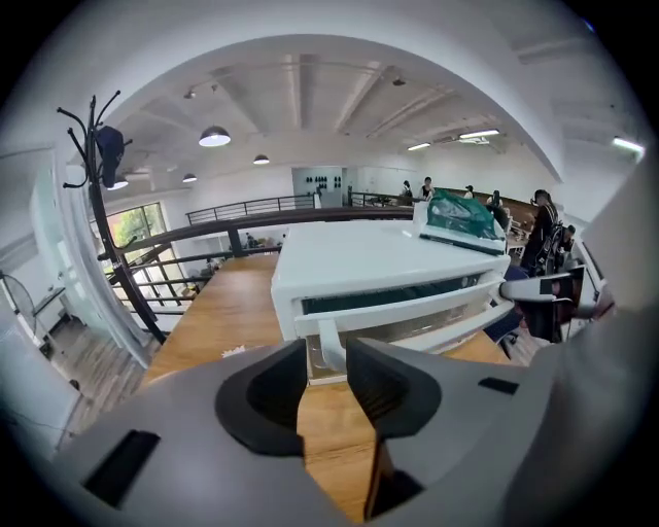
* **the spot at pixel (x=296, y=255) depth value:** 19.8cm
* **the spot at pixel (x=318, y=225) depth beyond the spot at pixel (x=461, y=236):** 12.1cm
* **which farther the spot at pixel (x=284, y=214) vs the spot at pixel (x=374, y=271):** The spot at pixel (x=284, y=214)
